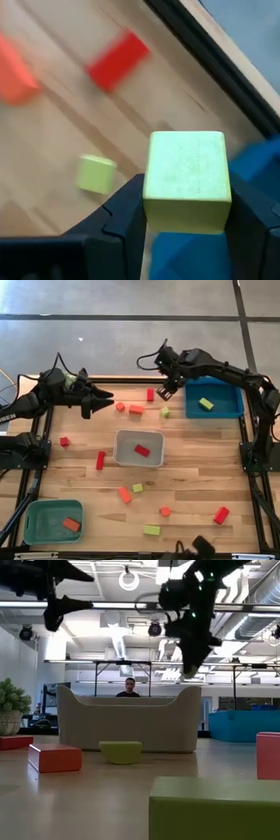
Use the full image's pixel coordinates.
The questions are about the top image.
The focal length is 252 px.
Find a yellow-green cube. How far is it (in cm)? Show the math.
Position in the image: (187, 180)
Endpoints: (186, 131), (186, 233)
Size in the image = 233 - 131 = 102 px
True size ≈ 3.7 cm
Depth = focal length · true size / size in the image = 252 · 3.7 / 102 = 9.1 cm
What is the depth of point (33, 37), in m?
0.248
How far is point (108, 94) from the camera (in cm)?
26.1
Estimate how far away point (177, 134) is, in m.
0.098
